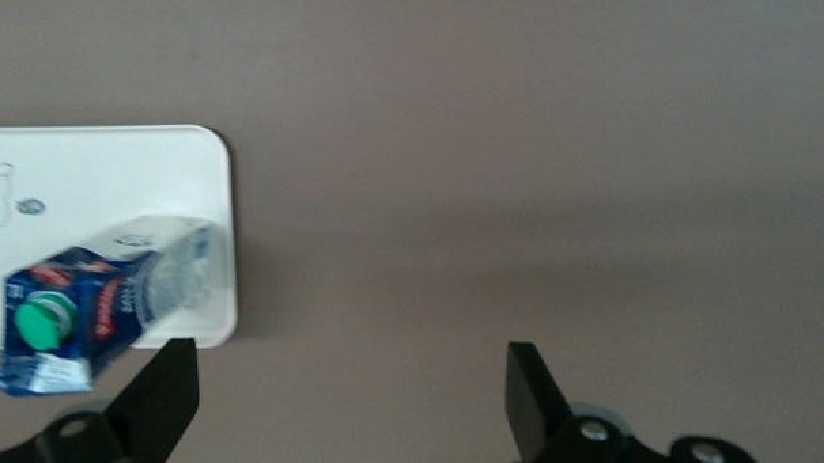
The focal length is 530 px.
> Give the along-axis distance from the fingertip plane to the green cap at (42, 318).
a: 14.8 cm b: 54.4 cm c: 104.1 cm d: 28.4 cm
a
> Does the green cap at (42, 318) lie left or right of the jaws?
a: left b: right
a
